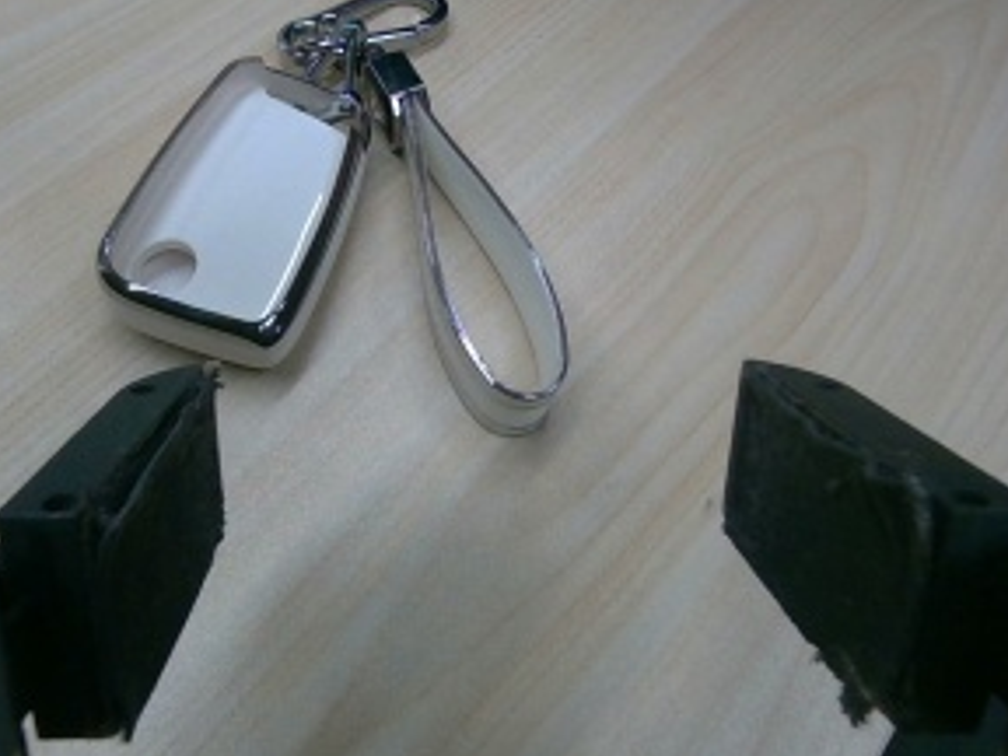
> open gripper how much for the key fob, in m? No need to be exact. Number only.
0.04
> Tell me the distance between the camera and the key fob. [m] No need to be exact. Number only.
0.15
